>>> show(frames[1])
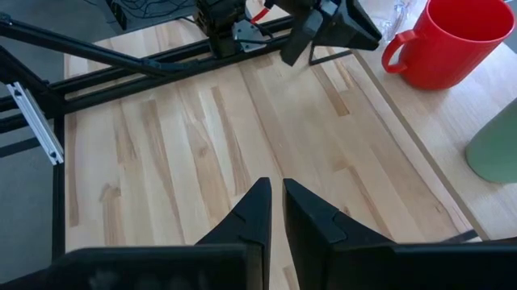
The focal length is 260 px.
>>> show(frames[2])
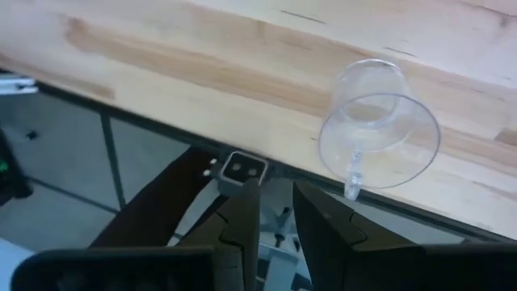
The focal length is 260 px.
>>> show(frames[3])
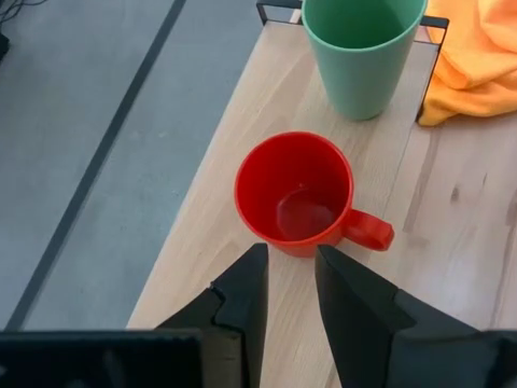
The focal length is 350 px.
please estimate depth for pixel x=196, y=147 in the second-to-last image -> The depth at pixel x=196, y=147 in the second-to-last image is 13.0 in.
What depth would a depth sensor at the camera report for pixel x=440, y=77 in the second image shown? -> The depth at pixel x=440, y=77 in the second image shown is 8.4 in.
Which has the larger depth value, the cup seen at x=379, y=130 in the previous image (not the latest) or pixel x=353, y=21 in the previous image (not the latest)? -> Of the cup seen at x=379, y=130 in the previous image (not the latest) and pixel x=353, y=21 in the previous image (not the latest), the camera is farther from the cup seen at x=379, y=130 in the previous image (not the latest).
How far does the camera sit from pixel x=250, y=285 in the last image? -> The camera is separated from pixel x=250, y=285 in the last image by 3.0 in.
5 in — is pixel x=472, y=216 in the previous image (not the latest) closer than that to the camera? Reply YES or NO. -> NO
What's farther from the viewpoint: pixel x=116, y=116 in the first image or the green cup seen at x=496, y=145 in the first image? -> Between pixel x=116, y=116 in the first image and the green cup seen at x=496, y=145 in the first image, the greater distance from the camera belongs to pixel x=116, y=116 in the first image.
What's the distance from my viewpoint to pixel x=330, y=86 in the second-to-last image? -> Pixel x=330, y=86 in the second-to-last image lies at roughly 9.6 in from the camera.
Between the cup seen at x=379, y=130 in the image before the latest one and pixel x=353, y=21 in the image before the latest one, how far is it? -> A straight line from pixel x=353, y=21 in the image before the latest one to the cup seen at x=379, y=130 in the image before the latest one would be 4.0 in long.
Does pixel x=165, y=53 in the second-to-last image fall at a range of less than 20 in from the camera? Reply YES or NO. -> YES
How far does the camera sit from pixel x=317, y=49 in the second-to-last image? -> From where the picture was taken, pixel x=317, y=49 in the second-to-last image is about 9.0 in away.
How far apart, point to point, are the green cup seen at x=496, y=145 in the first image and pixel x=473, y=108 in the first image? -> The distance from the green cup seen at x=496, y=145 in the first image to pixel x=473, y=108 in the first image is 3.8 in.
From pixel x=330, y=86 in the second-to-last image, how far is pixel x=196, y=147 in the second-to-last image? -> The estimated distance from pixel x=196, y=147 in the second-to-last image to pixel x=330, y=86 in the second-to-last image is 7.0 in.
